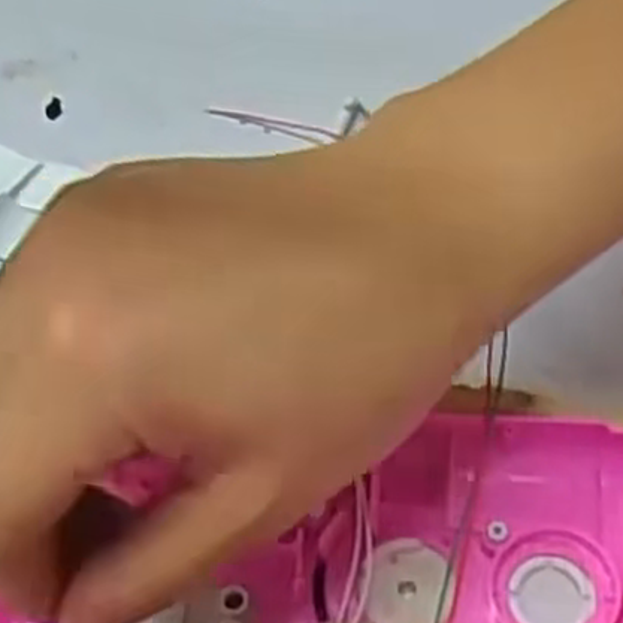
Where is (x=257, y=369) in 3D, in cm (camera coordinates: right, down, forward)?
(-0.9, 1.0, 20.0)

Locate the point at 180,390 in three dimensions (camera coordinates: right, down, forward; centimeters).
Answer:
(-2.3, 1.4, 19.8)

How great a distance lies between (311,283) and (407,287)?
2.0cm

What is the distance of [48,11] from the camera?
0.428 metres

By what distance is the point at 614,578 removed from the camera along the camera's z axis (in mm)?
272

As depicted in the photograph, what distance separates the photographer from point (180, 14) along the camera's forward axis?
16.89 inches

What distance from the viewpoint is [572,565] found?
275 mm

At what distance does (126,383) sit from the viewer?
0.643 feet

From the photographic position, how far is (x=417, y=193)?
0.220m

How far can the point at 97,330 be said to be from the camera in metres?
0.195

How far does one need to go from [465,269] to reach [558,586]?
95 millimetres

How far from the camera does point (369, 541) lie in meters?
0.278

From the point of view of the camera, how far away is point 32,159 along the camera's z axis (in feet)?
1.276

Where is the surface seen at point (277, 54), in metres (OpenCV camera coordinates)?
(-0.013, -0.096, 0.431)
